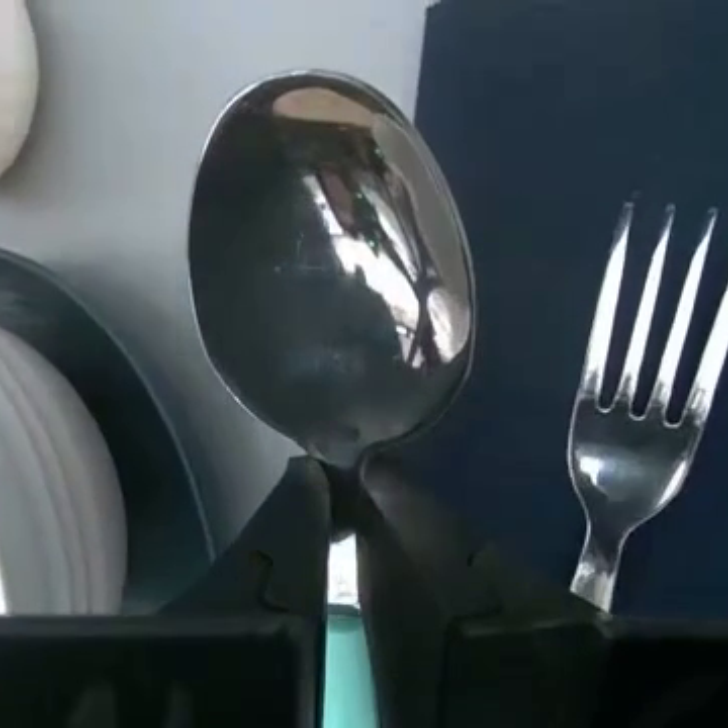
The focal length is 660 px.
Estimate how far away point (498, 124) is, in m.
0.14
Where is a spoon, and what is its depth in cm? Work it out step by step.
Location: (328, 253)
Edge pixels: (228, 387), (470, 270)
Apparent span = sqrt((470 - 228)^2 + (387 - 270)^2) = 269 px
Actual span: about 4.5 cm
Distance = focal length * actual span / apparent span = 660 * 4.5 / 269 = 11.0 cm
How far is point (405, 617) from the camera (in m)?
0.07
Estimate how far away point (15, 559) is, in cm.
13.6
